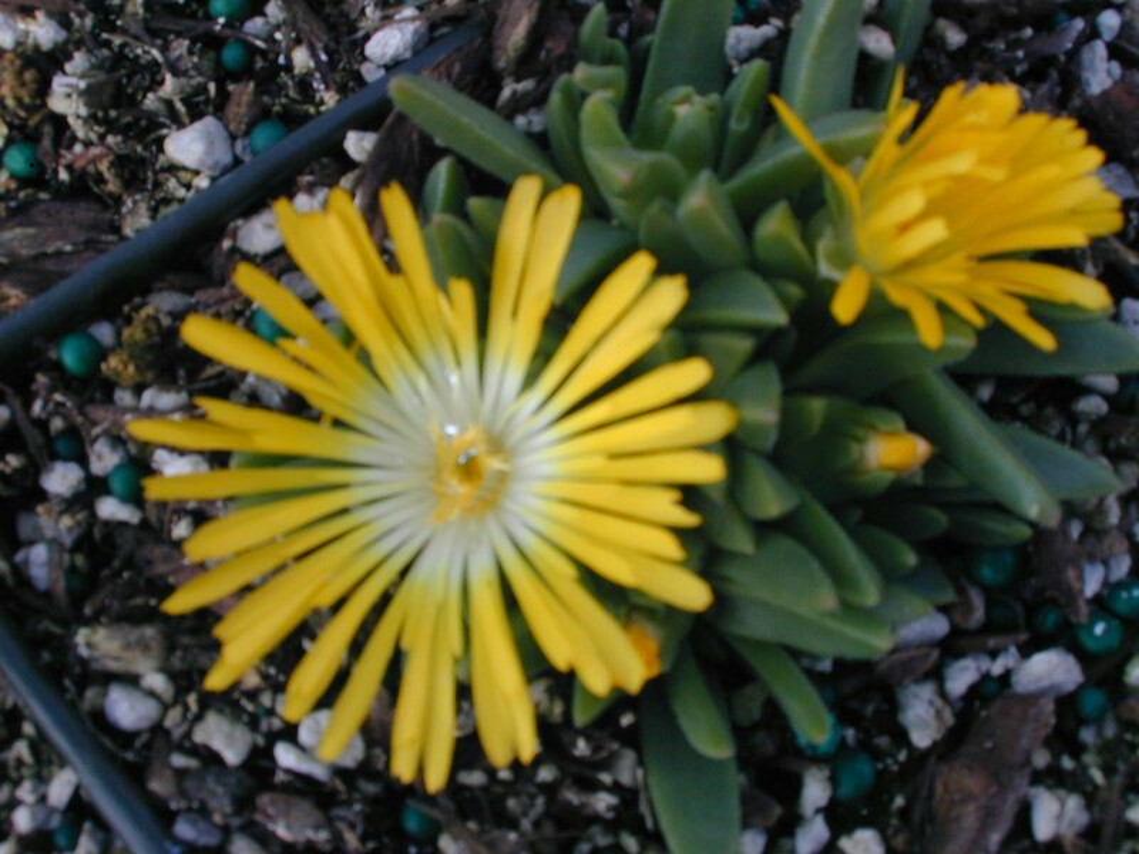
Prompt: The yellow flower near (x=447, y=476) width?
Response: 3.9 centimeters

Prompt: open gripper how much for the green succulent leaf near (x=880, y=353)?
Response: 0.5 centimeters

Prompt: Work out how far the flower center near (x=467, y=473) is from the camera's viewpoint.
Response: 14.4 centimeters

